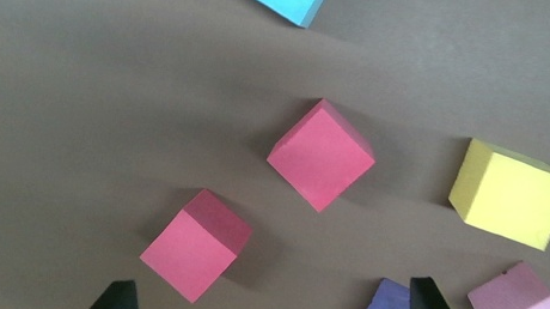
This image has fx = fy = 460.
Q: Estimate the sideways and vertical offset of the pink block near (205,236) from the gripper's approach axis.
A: Left 7 cm; down 6 cm
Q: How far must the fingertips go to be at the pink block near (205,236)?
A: About 22 cm
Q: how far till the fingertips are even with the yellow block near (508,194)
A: About 18 cm
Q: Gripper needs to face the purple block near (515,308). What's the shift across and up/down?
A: Right 18 cm; down 11 cm
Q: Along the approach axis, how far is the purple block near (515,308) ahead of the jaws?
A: About 19 cm
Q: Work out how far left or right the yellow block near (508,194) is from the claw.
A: Right 16 cm
